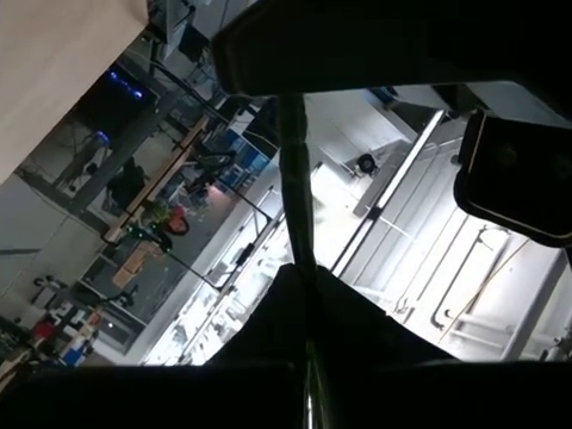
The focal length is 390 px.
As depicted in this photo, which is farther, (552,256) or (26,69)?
(552,256)

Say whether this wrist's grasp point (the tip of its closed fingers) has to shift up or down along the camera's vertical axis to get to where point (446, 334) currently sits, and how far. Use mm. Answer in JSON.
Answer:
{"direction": "down", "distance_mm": 805}

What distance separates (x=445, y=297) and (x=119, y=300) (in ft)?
9.72

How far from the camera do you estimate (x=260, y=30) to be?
0.07m

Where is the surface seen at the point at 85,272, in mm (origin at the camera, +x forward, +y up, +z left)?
(3593, -546, 1901)

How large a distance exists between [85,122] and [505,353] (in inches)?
122.25

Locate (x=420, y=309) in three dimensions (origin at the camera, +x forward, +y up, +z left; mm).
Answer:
(2996, -729, -1030)

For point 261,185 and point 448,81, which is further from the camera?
point 261,185

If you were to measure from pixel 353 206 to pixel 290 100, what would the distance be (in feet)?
13.77

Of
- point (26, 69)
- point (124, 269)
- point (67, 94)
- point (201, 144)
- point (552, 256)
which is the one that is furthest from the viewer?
point (124, 269)

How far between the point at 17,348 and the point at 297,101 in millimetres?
3428

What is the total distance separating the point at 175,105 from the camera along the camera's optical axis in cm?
302.3

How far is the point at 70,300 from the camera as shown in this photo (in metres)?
3.64

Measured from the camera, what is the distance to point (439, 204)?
11.435 ft

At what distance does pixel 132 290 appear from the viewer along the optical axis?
3766 millimetres

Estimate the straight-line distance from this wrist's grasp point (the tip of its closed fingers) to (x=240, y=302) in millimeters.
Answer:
3973

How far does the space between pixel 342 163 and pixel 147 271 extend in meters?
2.37

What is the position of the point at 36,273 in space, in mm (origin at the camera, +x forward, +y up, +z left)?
(3512, -549, 2325)

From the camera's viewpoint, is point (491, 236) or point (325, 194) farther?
point (325, 194)

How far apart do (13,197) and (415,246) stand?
3347 millimetres

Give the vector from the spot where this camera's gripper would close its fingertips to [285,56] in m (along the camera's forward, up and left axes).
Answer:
(-0.039, 0.047, 0.008)

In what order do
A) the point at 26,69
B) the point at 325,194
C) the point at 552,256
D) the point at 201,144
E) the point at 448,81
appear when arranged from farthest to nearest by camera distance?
1. the point at 325,194
2. the point at 201,144
3. the point at 552,256
4. the point at 26,69
5. the point at 448,81

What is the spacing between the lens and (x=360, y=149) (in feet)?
14.02

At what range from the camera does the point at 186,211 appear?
3.51 m

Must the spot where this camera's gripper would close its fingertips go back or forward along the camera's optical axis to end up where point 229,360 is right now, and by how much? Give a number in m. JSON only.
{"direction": "back", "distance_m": 0.052}

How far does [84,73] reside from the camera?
0.39m

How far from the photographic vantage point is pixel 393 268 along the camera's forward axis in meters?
3.46
